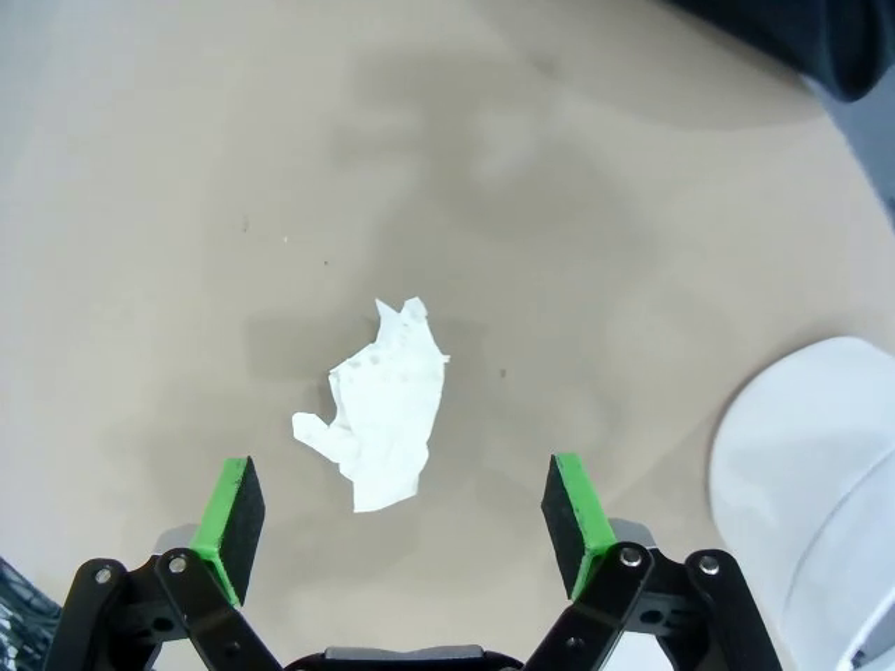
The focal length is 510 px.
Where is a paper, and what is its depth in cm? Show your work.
Pixel: (386, 387)
Endpoints: (335, 367), (429, 435)
Span in the image = sqrt((429 - 335)^2 + (435 - 367)^2) = 116 px
Real span: about 5.3 cm
Distance = focal length * real span / span in the image = 510 * 5.3 / 116 = 23.3 cm
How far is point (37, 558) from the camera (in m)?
0.274
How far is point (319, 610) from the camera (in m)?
0.276
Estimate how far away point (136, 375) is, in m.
0.218
